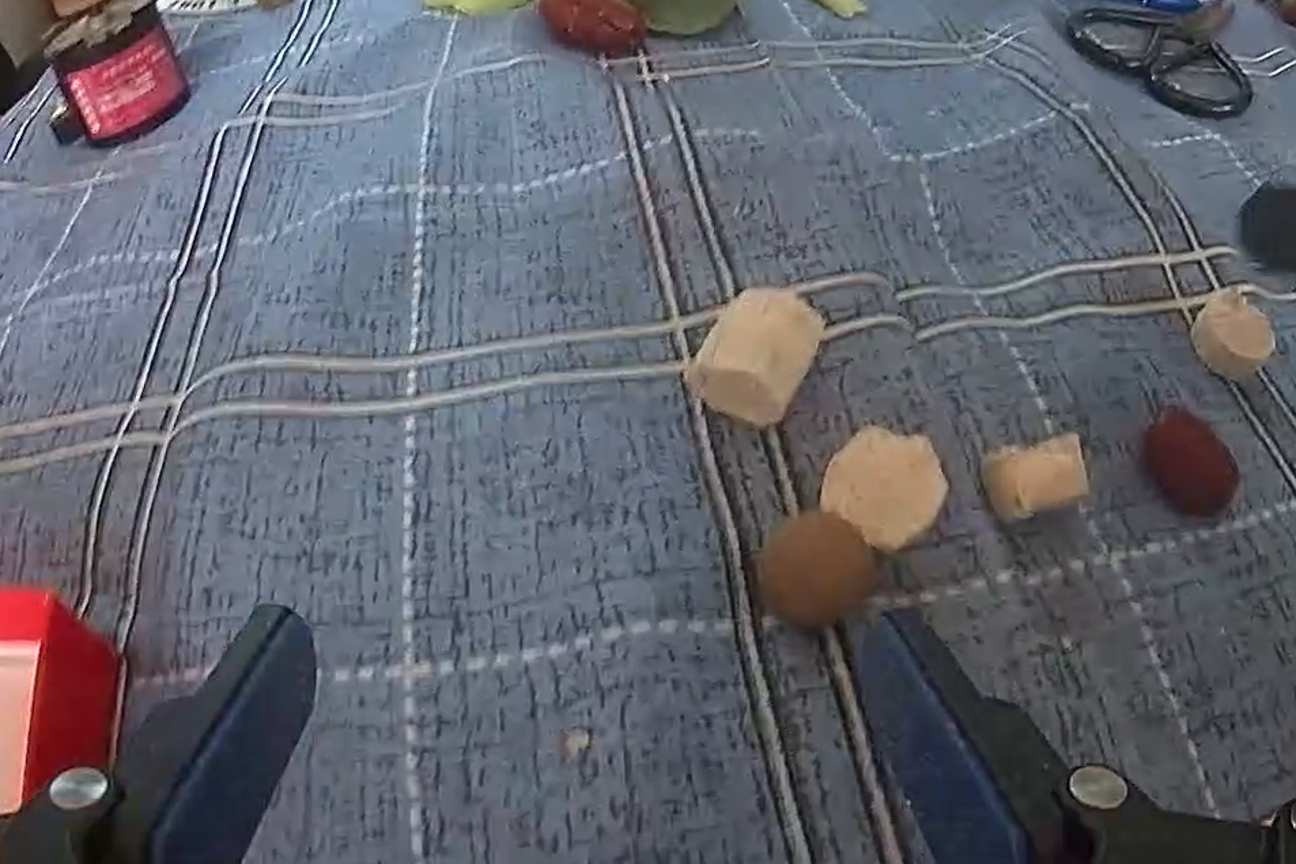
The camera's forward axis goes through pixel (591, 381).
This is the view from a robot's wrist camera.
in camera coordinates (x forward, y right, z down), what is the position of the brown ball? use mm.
147, 41, 32
